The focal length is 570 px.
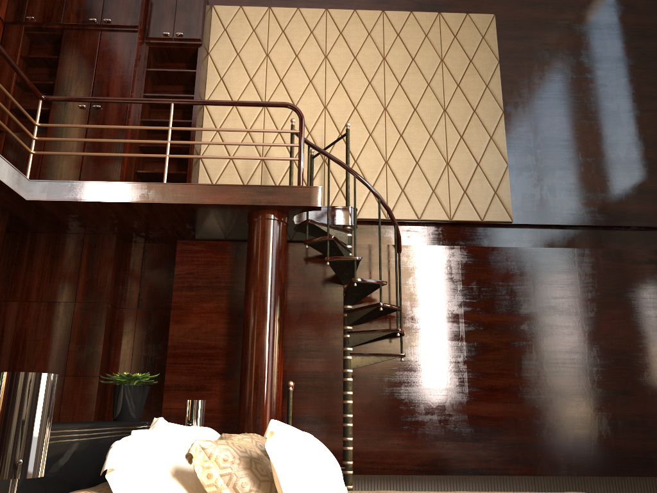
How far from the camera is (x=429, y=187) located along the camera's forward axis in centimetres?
549

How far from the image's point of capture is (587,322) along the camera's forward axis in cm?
460

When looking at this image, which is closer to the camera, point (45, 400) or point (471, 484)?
point (45, 400)

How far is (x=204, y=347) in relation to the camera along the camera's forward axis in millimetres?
4437

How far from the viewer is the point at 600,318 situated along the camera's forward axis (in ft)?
15.1

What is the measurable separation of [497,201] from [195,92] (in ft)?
10.1

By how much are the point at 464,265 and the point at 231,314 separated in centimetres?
194

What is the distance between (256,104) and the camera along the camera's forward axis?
4.56 m

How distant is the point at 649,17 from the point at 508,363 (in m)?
4.34

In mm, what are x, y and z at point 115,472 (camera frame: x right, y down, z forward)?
(-490, 519, 1306)

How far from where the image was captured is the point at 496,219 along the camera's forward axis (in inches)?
214

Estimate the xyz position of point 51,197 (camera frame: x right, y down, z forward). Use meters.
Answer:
(-2.07, -0.37, 4.24)

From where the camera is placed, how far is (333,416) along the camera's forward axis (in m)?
4.32

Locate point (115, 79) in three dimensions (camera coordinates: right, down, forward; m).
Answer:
(-1.95, -1.53, 5.22)

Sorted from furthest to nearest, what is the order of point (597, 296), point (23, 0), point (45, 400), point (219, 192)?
point (23, 0)
point (597, 296)
point (219, 192)
point (45, 400)

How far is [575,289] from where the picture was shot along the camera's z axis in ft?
15.3

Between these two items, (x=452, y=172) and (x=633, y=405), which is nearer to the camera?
(x=633, y=405)

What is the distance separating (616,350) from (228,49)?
4587 millimetres

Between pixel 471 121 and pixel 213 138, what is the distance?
2.58 metres

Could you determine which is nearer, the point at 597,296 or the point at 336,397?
the point at 336,397

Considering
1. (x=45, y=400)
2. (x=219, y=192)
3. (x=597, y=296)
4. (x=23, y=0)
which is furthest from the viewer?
(x=23, y=0)

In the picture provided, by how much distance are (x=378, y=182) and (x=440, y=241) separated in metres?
0.81

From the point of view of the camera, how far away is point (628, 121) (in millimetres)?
5814
